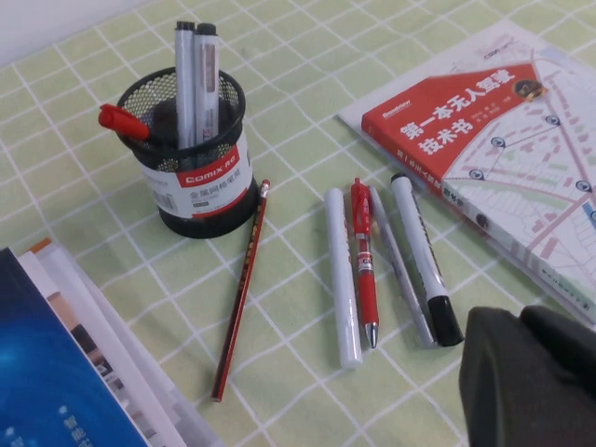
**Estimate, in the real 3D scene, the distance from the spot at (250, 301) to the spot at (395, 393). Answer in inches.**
roughly 4.7 inches

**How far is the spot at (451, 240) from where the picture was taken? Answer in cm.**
roughly 42.0 centimeters

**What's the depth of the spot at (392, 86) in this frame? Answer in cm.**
roughly 52.4 centimeters

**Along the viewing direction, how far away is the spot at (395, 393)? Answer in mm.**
roughly 357 millimeters

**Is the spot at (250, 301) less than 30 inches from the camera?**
yes

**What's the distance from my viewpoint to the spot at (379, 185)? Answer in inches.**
roughly 18.1 inches

